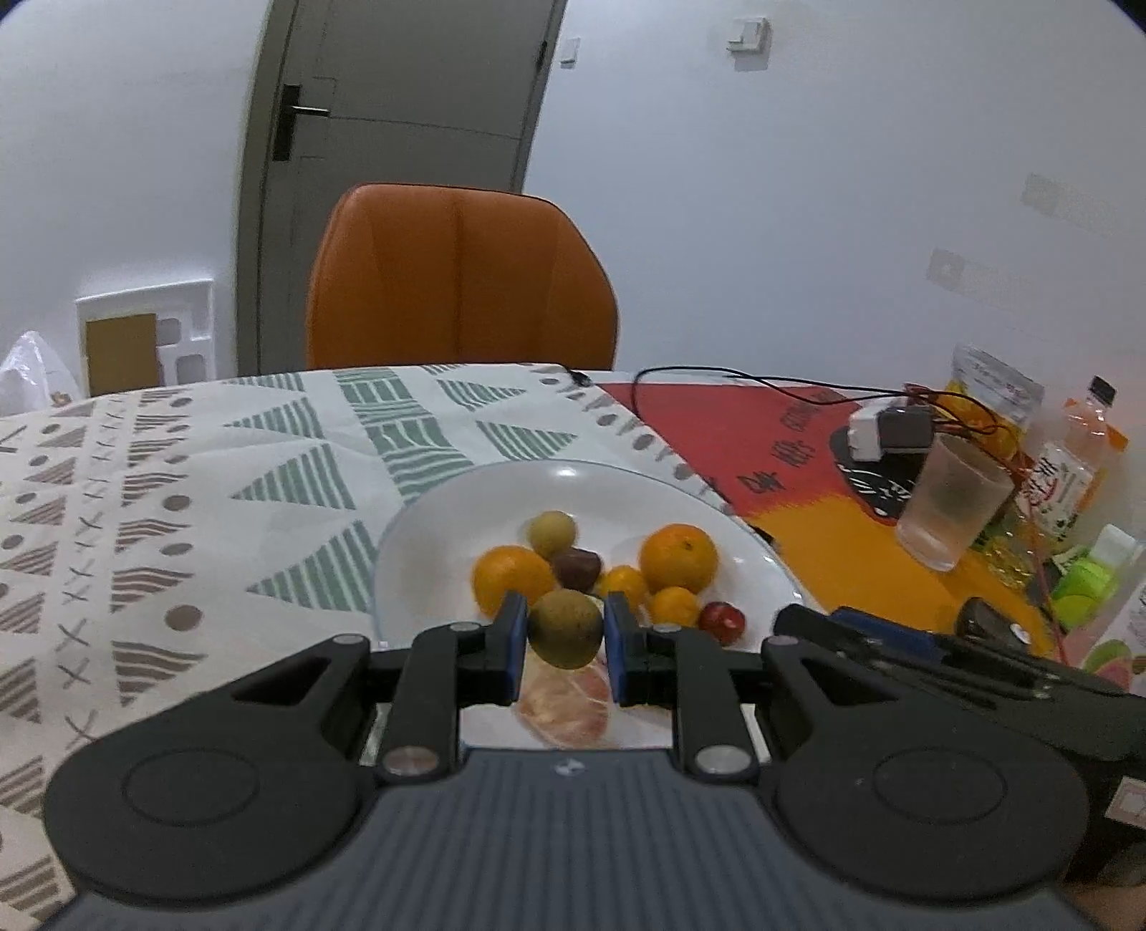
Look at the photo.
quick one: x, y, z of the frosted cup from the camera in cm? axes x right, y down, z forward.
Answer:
(31.8, 0.7, 34.7)
